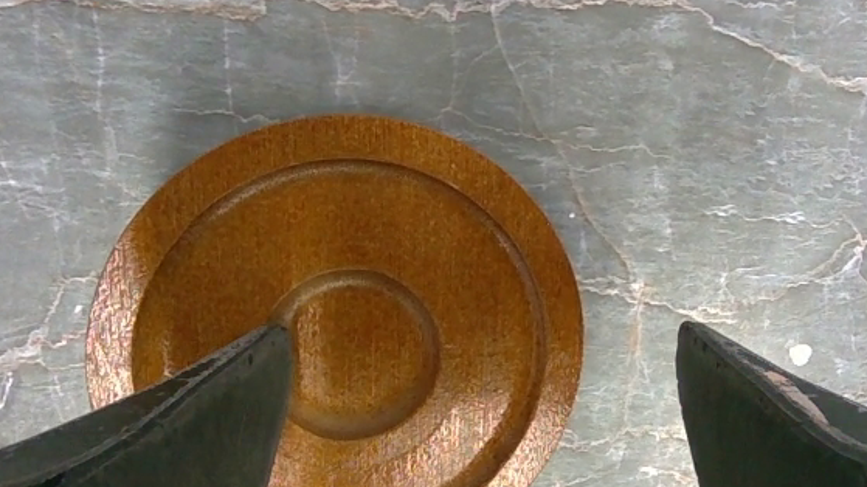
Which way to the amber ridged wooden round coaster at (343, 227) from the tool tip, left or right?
left
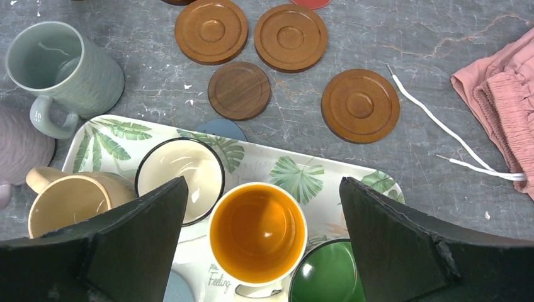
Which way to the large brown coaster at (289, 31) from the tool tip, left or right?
right
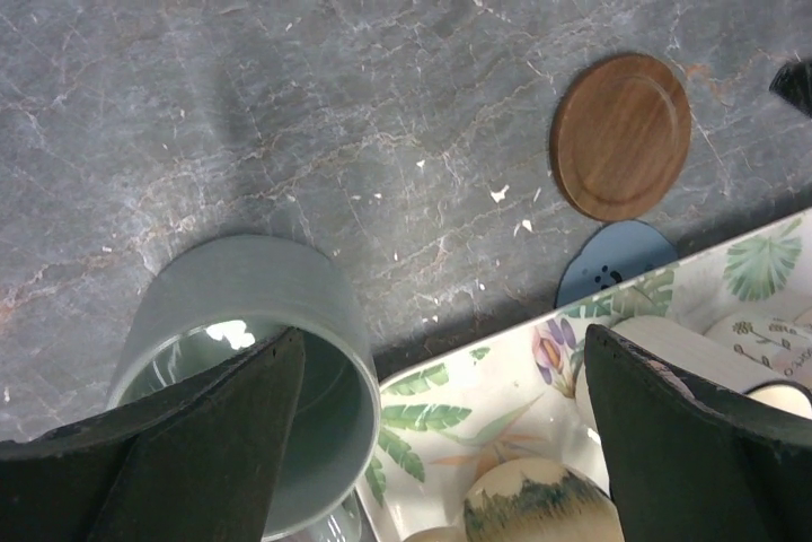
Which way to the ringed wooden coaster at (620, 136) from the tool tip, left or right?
right
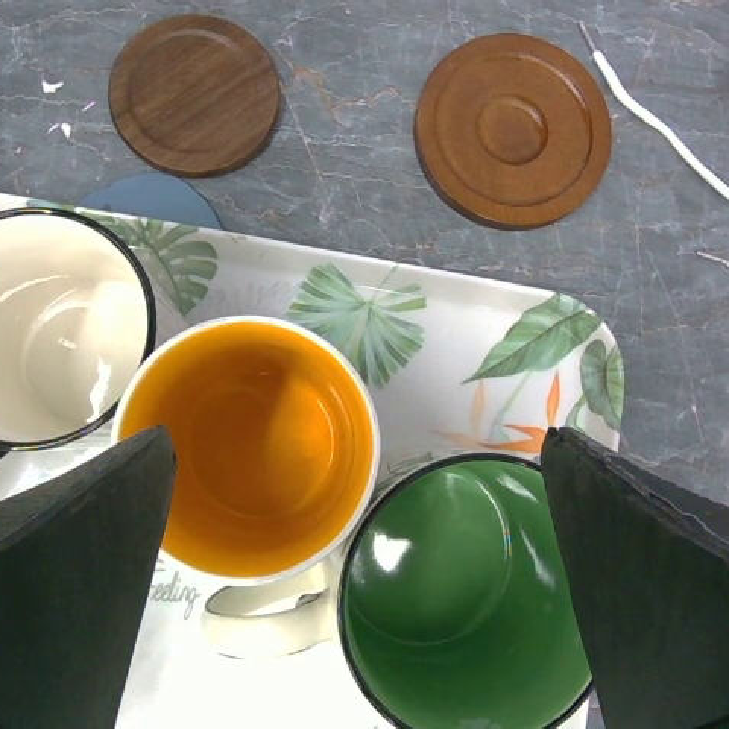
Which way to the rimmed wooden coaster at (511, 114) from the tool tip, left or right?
right
